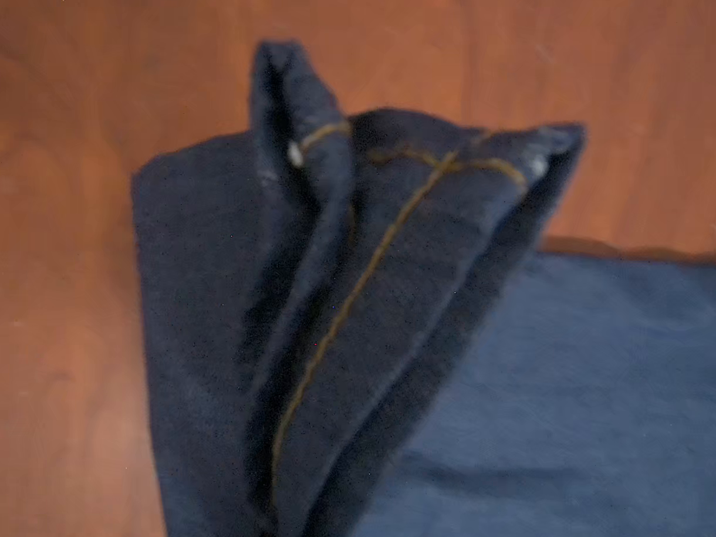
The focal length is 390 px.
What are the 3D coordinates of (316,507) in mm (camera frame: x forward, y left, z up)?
(76, 9, -45)

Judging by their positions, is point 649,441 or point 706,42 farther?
point 649,441

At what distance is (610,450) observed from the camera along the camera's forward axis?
0.252 meters

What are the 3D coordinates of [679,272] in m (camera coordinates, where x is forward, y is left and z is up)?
(0.244, -0.172, -0.003)

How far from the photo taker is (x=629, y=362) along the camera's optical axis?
0.801ft

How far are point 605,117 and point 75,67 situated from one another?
242 mm

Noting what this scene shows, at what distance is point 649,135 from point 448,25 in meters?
0.120

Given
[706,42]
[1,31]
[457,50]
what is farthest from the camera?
[706,42]

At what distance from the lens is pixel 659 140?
23.1 centimetres

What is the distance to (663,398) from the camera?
0.255 meters

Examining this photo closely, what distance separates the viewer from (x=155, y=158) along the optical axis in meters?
0.157

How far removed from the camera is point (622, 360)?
0.243 meters

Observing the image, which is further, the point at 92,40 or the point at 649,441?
the point at 649,441

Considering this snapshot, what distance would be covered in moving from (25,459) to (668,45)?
0.361 metres

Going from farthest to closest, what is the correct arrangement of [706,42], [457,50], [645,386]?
[645,386] → [706,42] → [457,50]

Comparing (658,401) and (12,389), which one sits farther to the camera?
(658,401)

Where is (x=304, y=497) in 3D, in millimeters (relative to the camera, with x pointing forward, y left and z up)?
(76, 11, -43)

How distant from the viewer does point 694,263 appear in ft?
0.823

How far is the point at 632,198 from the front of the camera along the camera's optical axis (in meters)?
0.233

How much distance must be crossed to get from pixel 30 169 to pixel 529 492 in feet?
0.969

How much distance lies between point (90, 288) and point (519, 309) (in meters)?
0.210

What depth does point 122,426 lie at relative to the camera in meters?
0.172

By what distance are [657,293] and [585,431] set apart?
0.266 ft
